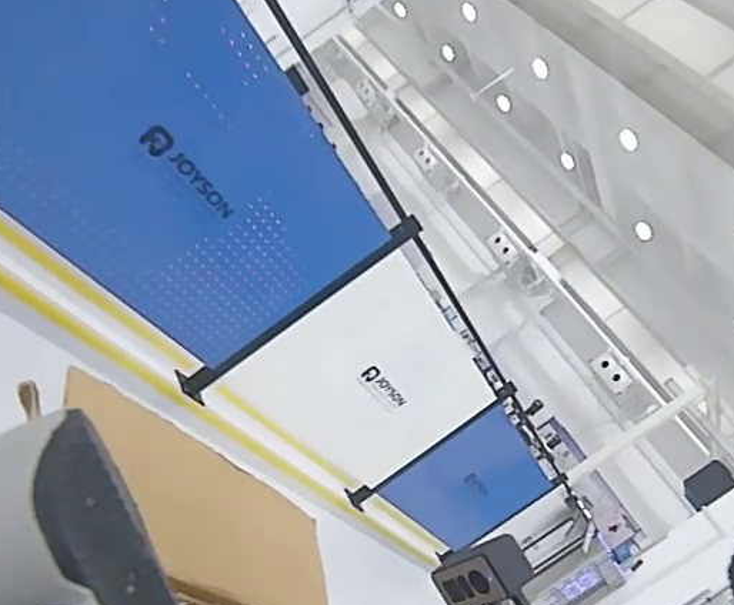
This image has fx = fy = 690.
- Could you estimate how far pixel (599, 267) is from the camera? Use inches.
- Roughly 289.5 inches from the viewpoint.
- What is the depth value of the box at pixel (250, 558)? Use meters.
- Maybe 0.529 meters.
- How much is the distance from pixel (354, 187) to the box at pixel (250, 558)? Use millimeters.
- Just about 2200 millimeters.
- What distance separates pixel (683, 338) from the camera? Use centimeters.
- Pixel (683, 338) sits about 686.1 centimeters away.
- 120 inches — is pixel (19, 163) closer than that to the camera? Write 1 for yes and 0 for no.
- 1
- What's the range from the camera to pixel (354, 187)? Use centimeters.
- It's about 264.0 centimeters away.
